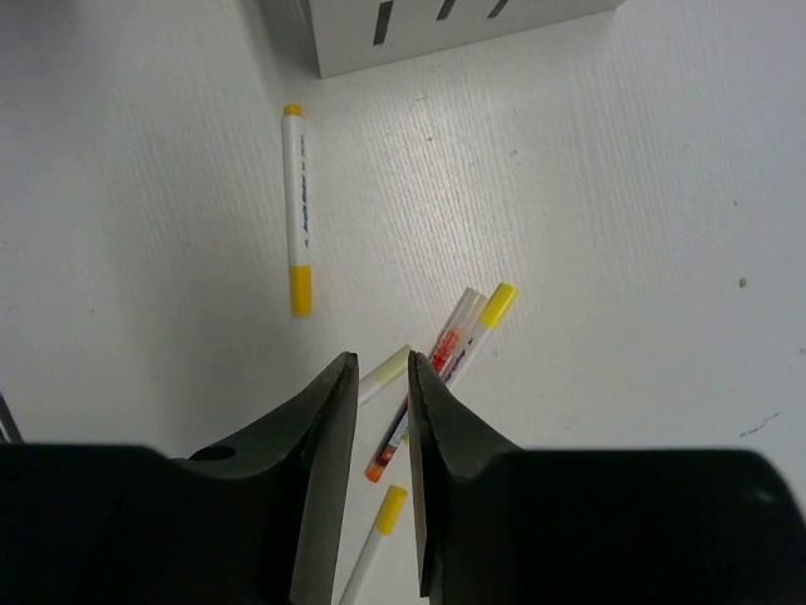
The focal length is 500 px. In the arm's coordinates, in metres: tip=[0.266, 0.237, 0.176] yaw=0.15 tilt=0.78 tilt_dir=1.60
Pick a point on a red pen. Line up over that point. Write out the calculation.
Red pen: at (443, 357)
Where the gripper would land: (362, 305)
Gap right in the image ≈ 0.052 m
Gap up in the image ≈ -0.033 m
Image right, in the arm's axes = (cos(yaw), sin(yaw)) = (cos(0.15), sin(0.15)) = (0.989, 0.149)
Image up, in the arm's axes = (-sin(yaw), cos(yaw)) = (-0.149, 0.989)
Move = gap right · image right + gap up · image up = 0.052 · (0.989, 0.149) + (-0.033) · (-0.149, 0.989) = (0.056, -0.025) m
New position = tip + move = (0.266, 0.237) + (0.056, -0.025) = (0.322, 0.212) m
Length of the move = √(0.056² + (-0.025)²) = 0.061 m
Lined up to begin with (within 0.02 m)? 0.061 ≥ 0.02, so no
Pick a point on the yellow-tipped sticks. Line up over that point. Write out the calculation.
Yellow-tipped sticks: at (489, 309)
Where the gripper would land: (362, 305)
Gap right in the image ≈ 0.081 m
Gap up in the image ≈ -0.002 m
Image right, in the arm's axes = (cos(yaw), sin(yaw)) = (cos(0.15), sin(0.15)) = (0.989, 0.149)
Image up, in the arm's axes = (-sin(yaw), cos(yaw)) = (-0.149, 0.989)
Move = gap right · image right + gap up · image up = 0.081 · (0.989, 0.149) + (-0.002) · (-0.149, 0.989) = (0.080, 0.010) m
New position = tip + move = (0.266, 0.237) + (0.080, 0.010) = (0.346, 0.247) m
Length of the move = √(0.080² + 0.010²) = 0.081 m
Lined up to begin with (within 0.02 m)? 0.081 ≥ 0.02, so no
